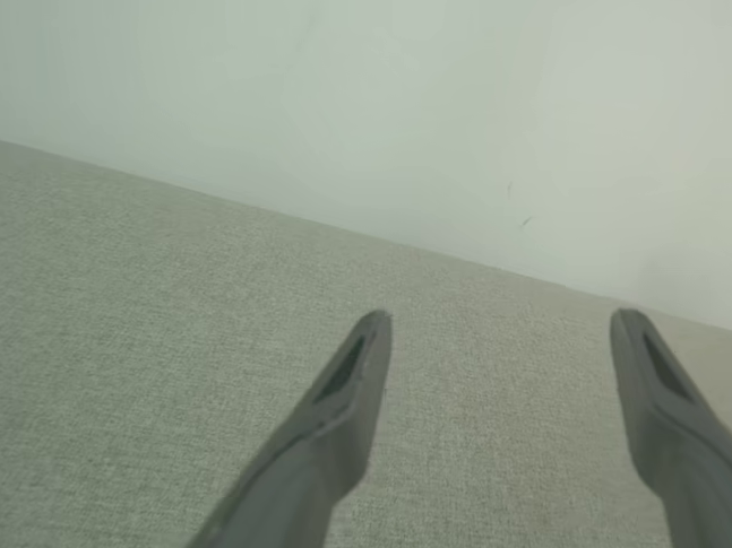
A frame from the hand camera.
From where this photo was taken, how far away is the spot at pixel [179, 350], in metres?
0.292 metres.
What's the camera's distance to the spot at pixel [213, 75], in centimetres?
60.4 centimetres.
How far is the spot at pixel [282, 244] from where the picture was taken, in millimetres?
422 millimetres.
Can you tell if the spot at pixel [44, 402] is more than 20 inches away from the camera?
No.
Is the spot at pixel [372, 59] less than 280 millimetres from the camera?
No.
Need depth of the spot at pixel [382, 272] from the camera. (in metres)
0.422 metres.
